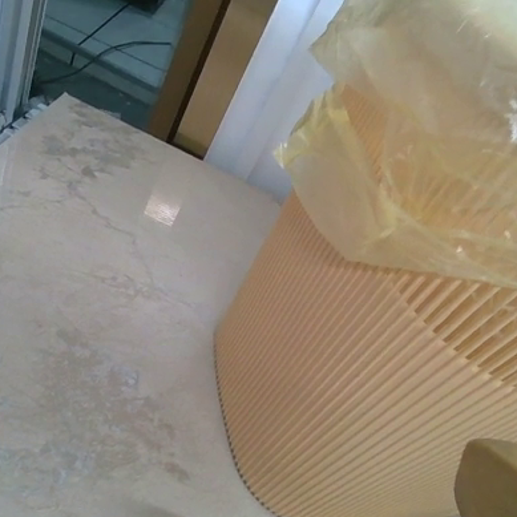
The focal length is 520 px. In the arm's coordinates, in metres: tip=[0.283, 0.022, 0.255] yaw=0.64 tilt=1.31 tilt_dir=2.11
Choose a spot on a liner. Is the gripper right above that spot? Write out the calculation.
Liner: at (461, 137)
Going straight down, the gripper lands: below the image
Error right in the image ≈ 0.088 m
Error up in the image ≈ 0.127 m
Image right, in the arm's axes = (cos(yaw), sin(yaw)) = (cos(0.64), sin(0.64)) = (0.802, 0.597)
Image up, in the arm's axes = (-sin(yaw), cos(yaw)) = (-0.597, 0.802)
Move = error right · image right + error up · image up = 0.088 · (0.802, 0.597) + 0.127 · (-0.597, 0.802) = (-0.005, 0.154) m
New position = tip + move = (0.283, 0.022) + (-0.005, 0.154) = (0.278, 0.176) m
Distance to move = √((-0.005)² + 0.154²) = 0.154 m
Lined up (within 0.02 m)? 0.154 ≥ 0.02, so no
